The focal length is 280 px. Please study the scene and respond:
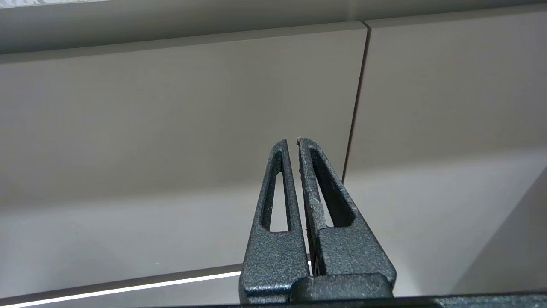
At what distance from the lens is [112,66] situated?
0.199m

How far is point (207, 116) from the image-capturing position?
9.18 inches

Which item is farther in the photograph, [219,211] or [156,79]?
[219,211]

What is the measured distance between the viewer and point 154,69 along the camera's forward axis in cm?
20.3

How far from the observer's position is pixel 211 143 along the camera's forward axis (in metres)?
0.251

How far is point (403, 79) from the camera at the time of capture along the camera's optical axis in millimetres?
235

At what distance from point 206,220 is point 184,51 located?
0.182m

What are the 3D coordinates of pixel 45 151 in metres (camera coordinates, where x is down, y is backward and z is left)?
(-0.003, -0.231, 0.195)

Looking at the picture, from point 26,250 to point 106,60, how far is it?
0.251 metres

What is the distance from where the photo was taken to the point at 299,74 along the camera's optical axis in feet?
0.722

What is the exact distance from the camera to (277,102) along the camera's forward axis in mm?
233

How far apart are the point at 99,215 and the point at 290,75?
0.785 feet

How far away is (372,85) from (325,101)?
0.041m

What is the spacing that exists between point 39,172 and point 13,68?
3.72 inches

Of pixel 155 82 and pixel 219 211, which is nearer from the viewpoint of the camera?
pixel 155 82

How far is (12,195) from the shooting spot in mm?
254

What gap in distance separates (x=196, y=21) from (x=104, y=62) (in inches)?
2.87

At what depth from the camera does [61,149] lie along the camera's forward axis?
0.761 ft

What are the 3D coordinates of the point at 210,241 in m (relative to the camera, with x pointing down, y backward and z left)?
(0.103, -0.327, 0.077)

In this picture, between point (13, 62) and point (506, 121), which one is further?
point (506, 121)

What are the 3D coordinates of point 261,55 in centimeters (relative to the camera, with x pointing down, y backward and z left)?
(-7.5, -20.7, 1.0)
